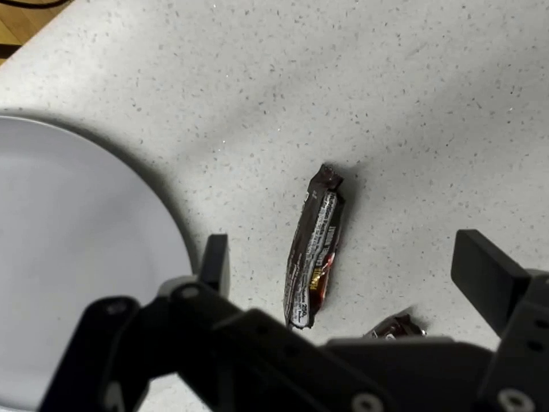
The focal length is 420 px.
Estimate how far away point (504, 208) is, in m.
0.33
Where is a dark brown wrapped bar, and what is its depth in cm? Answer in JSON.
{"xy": [313, 252], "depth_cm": 31.2}
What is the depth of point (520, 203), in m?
0.33
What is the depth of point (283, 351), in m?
0.08
